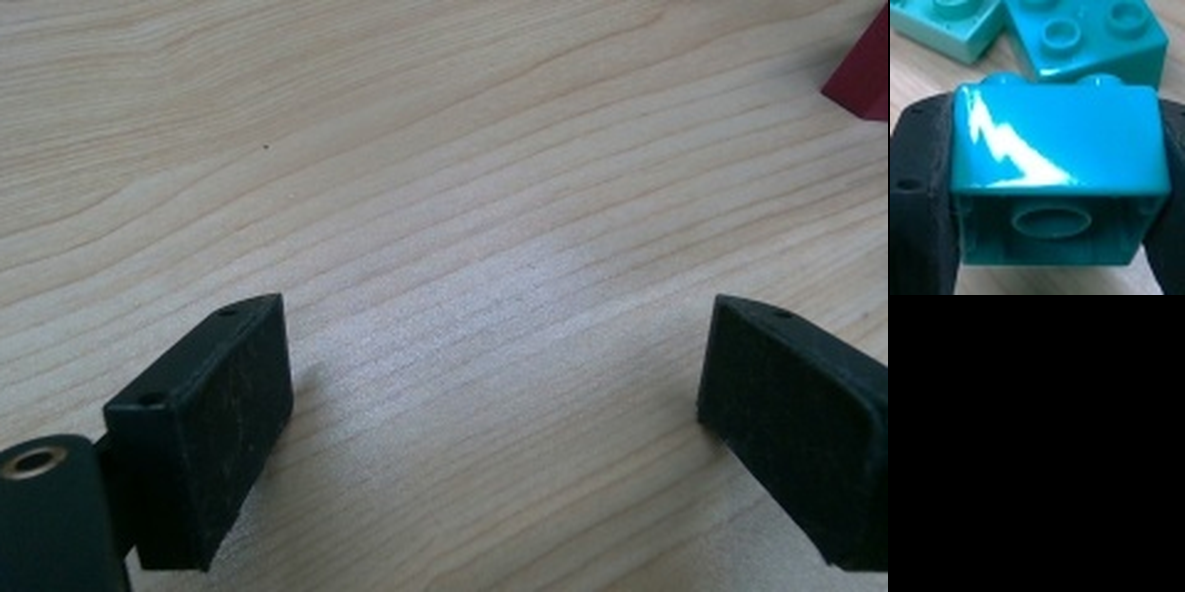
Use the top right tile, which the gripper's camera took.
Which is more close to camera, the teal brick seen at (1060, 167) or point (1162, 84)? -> The teal brick seen at (1060, 167).
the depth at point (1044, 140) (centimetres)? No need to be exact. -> 9 centimetres.
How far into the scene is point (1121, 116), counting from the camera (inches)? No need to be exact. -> 4 inches.
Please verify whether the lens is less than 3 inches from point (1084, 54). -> Nope.
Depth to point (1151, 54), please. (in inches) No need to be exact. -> 5 inches.
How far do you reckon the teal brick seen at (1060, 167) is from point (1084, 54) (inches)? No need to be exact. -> 2 inches.
